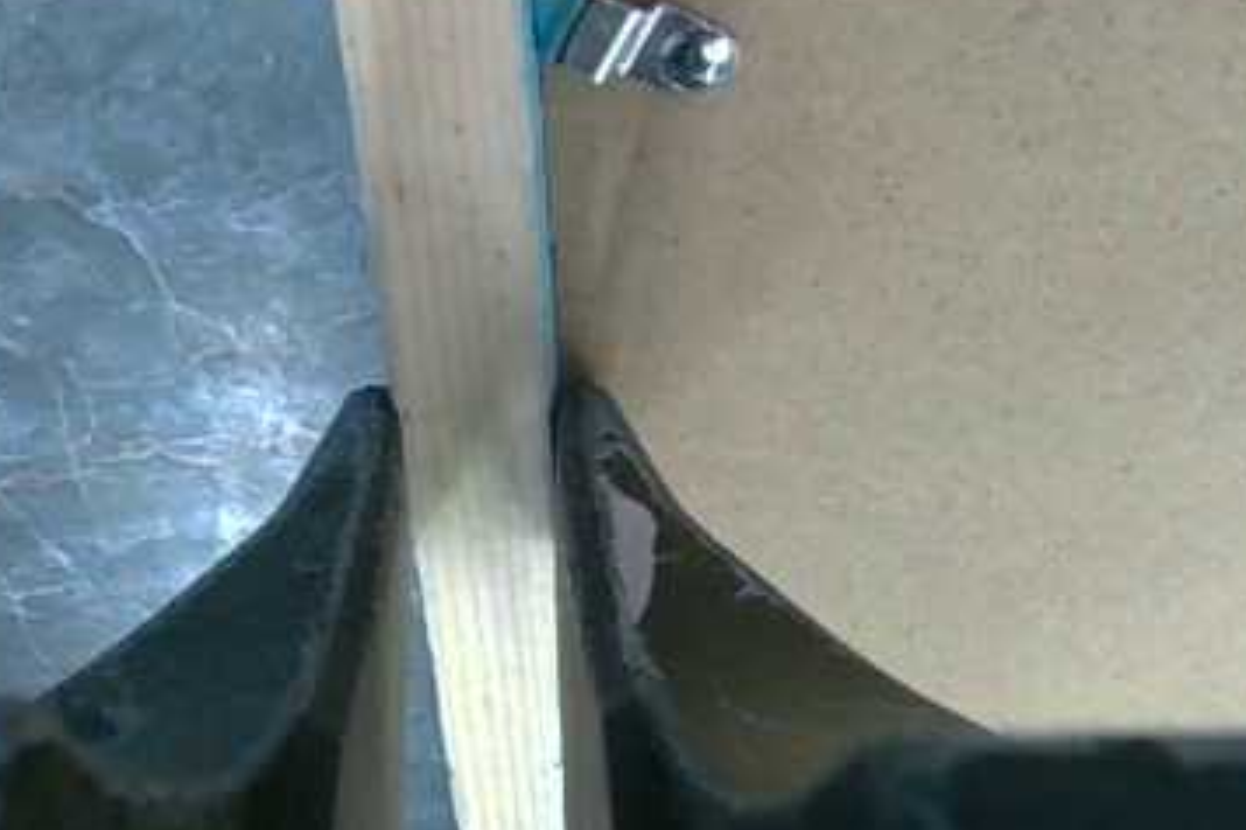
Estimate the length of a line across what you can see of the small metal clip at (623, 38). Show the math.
Real size ~ 1.9 cm
Endpoints: (533, 3), (729, 81)
Size in pixels = sqrt((729 - 533)**2 + (81 - 3)**2) = 211 px
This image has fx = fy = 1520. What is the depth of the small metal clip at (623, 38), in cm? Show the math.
Distance = focal length * real size / size in pixels = 1520 * 1.9 / 211 = 13.7 cm
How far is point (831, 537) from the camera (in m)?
0.172
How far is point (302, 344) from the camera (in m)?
0.160
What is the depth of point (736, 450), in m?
0.164
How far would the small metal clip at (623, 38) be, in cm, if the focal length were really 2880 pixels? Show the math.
Distance = focal length * real size / size in pixels = 2880 * 1.9 / 211 = 25.9 cm
